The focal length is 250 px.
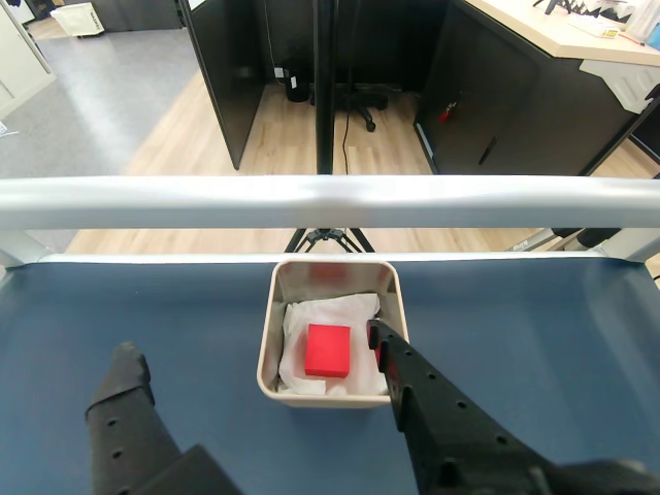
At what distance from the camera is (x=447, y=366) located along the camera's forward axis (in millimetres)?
227

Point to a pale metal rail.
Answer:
(330, 201)
